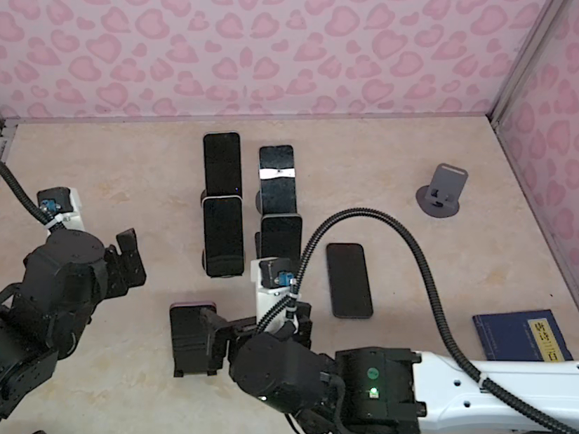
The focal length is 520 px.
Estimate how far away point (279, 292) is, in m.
0.589
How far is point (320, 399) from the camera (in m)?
0.490
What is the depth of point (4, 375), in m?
0.443
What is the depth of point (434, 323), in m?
0.511
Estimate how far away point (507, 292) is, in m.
0.956
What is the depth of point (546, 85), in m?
1.108
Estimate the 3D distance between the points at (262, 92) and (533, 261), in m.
0.648
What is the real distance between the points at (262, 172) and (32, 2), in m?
0.559
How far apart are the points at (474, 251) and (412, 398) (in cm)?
63.1
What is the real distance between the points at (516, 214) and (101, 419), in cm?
87.9
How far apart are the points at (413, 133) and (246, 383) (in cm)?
87.5
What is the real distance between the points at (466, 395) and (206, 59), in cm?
84.0
